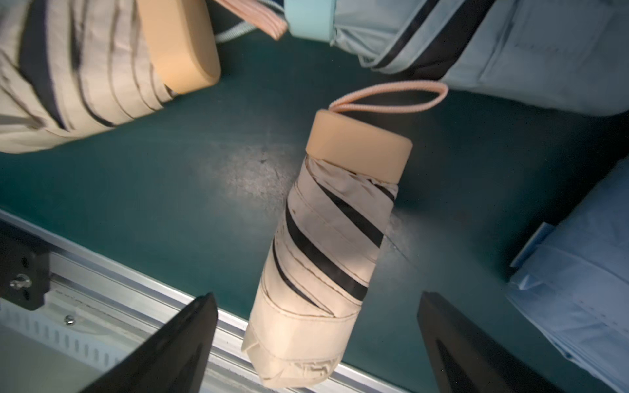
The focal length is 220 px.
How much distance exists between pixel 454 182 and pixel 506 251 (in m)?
0.06

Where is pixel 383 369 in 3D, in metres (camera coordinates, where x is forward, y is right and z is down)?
(0.176, 0.055, 0.136)

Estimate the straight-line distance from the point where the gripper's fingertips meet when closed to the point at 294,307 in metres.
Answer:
0.02

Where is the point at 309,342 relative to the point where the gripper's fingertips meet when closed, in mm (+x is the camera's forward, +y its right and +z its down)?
(23, -3, 27)

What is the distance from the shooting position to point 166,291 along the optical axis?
0.18 metres

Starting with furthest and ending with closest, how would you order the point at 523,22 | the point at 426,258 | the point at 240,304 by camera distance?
the point at 240,304 → the point at 426,258 → the point at 523,22

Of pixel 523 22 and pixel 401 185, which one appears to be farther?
pixel 401 185

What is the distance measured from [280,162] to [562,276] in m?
0.16

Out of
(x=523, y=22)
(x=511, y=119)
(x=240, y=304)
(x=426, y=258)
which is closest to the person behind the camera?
(x=523, y=22)

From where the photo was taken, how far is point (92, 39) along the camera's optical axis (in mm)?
108

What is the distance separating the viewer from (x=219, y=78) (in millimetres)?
138

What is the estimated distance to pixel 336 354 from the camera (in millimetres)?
129

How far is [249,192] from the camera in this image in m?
0.15

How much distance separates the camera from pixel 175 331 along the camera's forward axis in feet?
0.24

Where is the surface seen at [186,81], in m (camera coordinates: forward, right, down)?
(0.120, -0.070, -0.054)

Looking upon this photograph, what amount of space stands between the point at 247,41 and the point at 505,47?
0.426 ft

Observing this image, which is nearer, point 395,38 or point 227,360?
point 395,38

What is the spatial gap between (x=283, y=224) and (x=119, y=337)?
0.21 m

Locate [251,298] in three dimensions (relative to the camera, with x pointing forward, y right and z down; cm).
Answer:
(17.6, -5.0, 8.2)

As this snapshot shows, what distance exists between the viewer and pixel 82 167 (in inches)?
6.54

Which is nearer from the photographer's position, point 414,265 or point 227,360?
point 414,265

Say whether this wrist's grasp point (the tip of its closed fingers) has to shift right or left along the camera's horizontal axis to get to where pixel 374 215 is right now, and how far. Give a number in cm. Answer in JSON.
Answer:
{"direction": "right", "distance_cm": 2.9}

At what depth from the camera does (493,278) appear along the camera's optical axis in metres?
0.15

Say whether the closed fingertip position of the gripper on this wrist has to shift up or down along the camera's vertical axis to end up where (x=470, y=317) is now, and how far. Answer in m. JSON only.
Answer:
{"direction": "down", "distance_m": 0.036}

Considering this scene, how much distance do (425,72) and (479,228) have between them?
0.10 m

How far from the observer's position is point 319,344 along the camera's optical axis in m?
0.12

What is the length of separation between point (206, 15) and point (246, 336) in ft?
0.59
